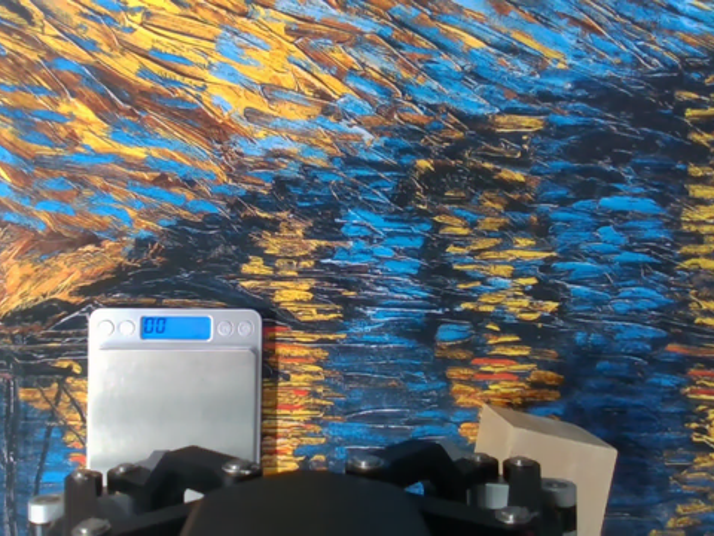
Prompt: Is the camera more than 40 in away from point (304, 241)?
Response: no

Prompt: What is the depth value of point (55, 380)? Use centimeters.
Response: approx. 40.6 cm

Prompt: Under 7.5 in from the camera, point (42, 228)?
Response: no

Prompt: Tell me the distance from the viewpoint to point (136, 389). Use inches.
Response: approx. 15.7 in

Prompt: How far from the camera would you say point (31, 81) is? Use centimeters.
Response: approx. 40.3 cm

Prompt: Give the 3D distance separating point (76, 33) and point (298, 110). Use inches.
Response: approx. 5.7 in

